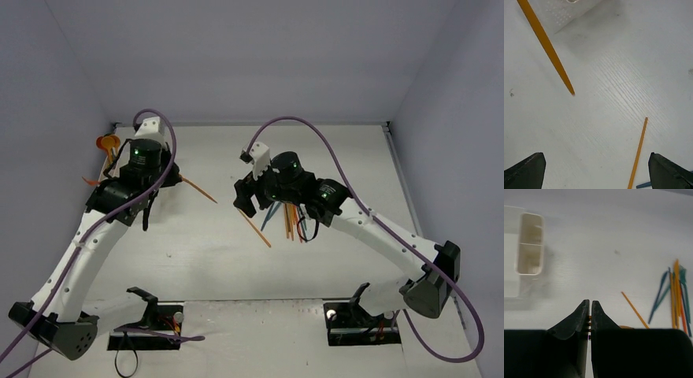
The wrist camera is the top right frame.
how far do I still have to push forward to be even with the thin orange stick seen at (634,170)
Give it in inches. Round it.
About 4in along the axis.
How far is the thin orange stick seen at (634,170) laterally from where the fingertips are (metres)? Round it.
That's 0.07m to the right.
